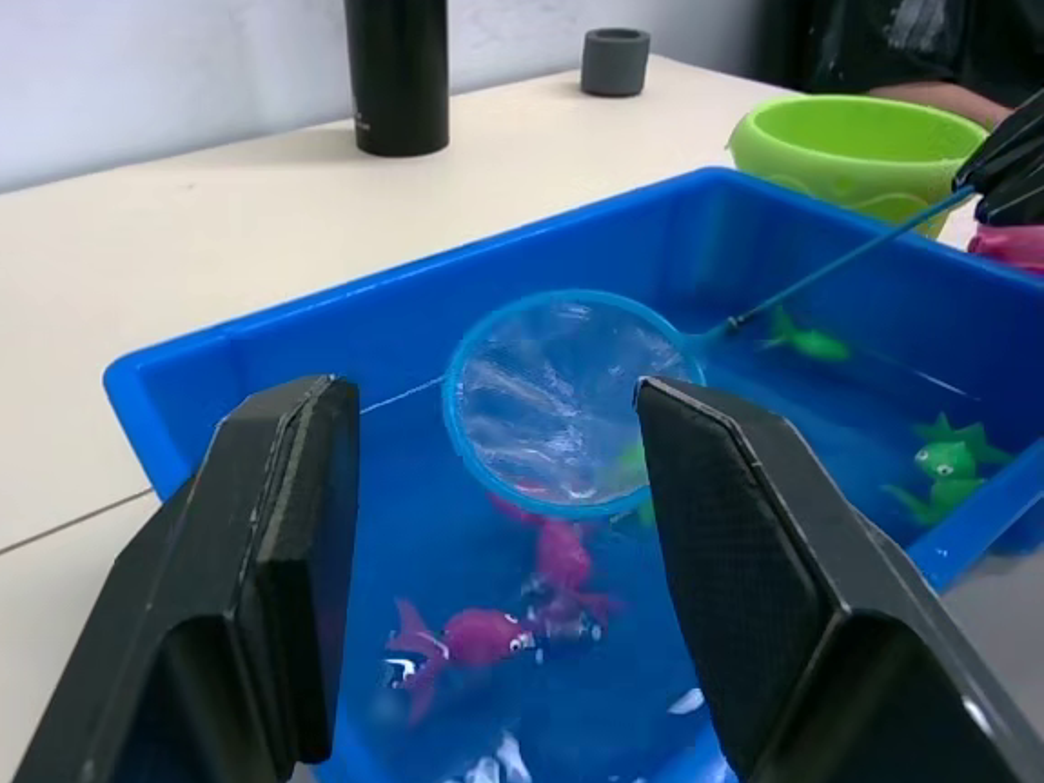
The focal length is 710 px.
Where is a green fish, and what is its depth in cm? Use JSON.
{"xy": [819, 346], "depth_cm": 32.0}
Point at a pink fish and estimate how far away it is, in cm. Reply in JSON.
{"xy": [482, 636], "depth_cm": 19.8}
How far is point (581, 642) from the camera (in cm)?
20.0
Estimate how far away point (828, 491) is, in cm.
6.3
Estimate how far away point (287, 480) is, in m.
0.064
